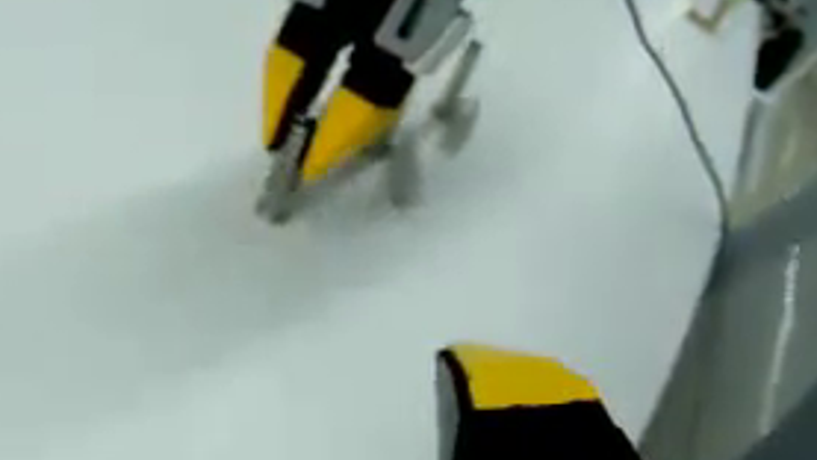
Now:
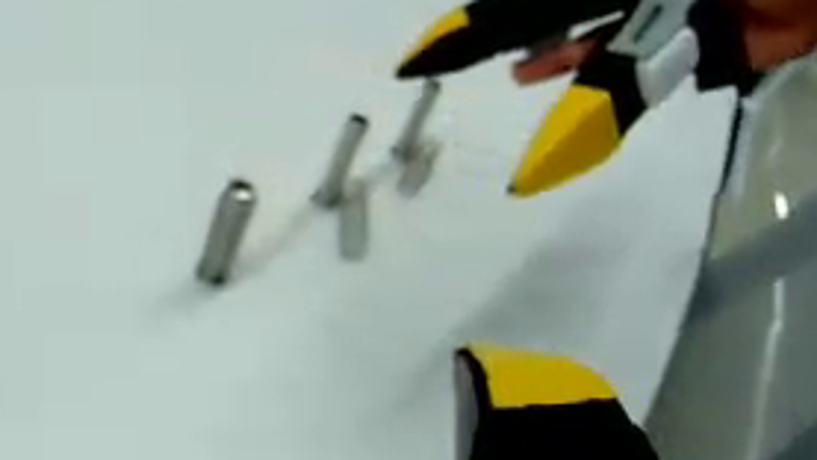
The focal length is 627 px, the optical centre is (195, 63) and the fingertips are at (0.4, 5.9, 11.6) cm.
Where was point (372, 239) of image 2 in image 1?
[418, 192]
